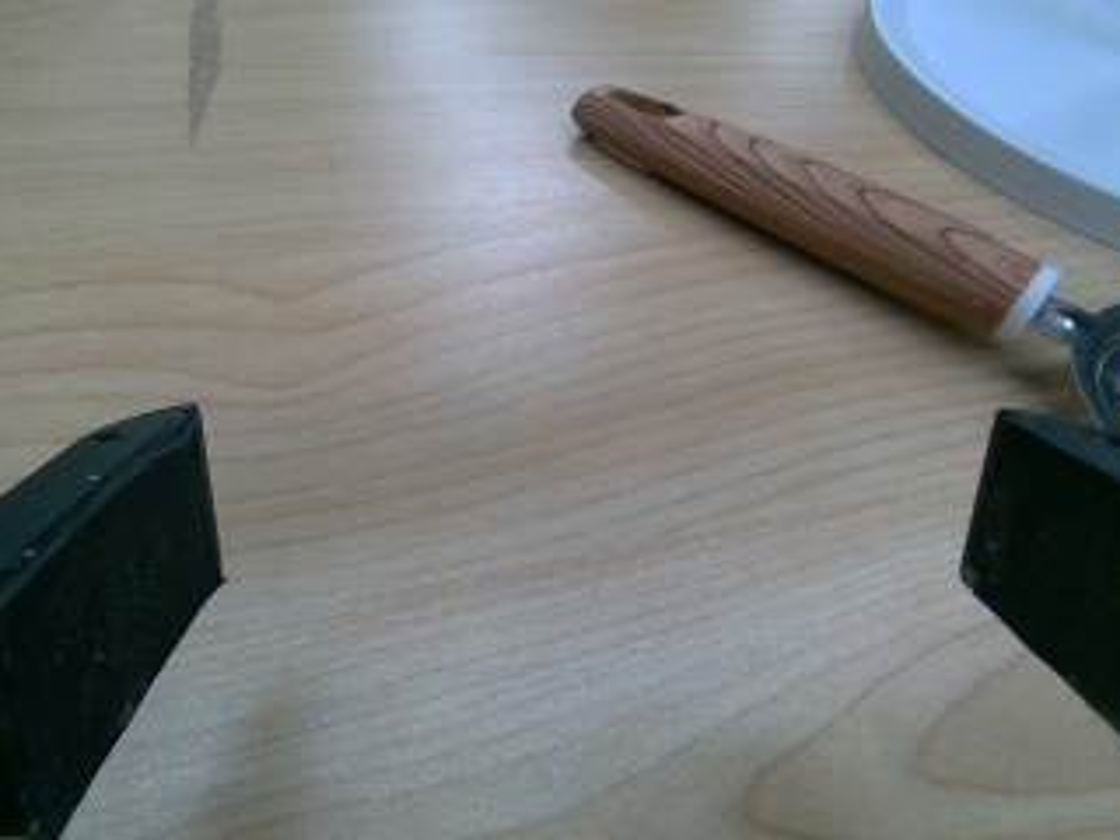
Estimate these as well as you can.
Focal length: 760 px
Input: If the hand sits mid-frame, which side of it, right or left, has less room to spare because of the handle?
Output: Right
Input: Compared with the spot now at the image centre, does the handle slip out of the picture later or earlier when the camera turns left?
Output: Earlier
